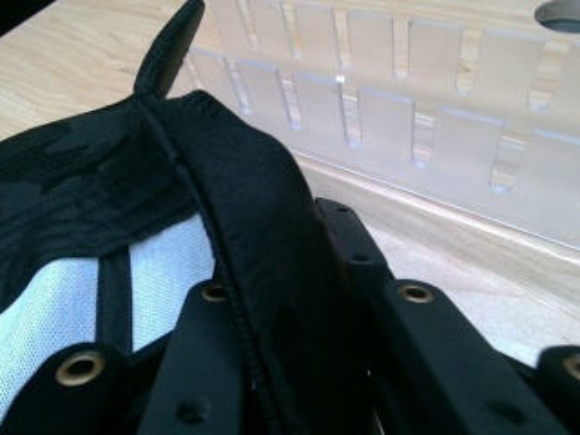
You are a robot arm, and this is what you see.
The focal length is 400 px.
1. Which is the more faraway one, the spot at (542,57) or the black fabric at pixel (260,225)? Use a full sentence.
From the camera's viewpoint, the farther of the spot at (542,57) and the black fabric at pixel (260,225) is the spot at (542,57).
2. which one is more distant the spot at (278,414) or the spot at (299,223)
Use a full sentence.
Between the spot at (278,414) and the spot at (299,223), the more distant from the lens is the spot at (299,223).
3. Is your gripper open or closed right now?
Closed on some fabric
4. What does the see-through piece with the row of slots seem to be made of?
Clear plastic, perhaps acrylic
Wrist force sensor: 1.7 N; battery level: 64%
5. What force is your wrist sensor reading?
1.7 N
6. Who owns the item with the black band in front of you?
I can't tell from the photo
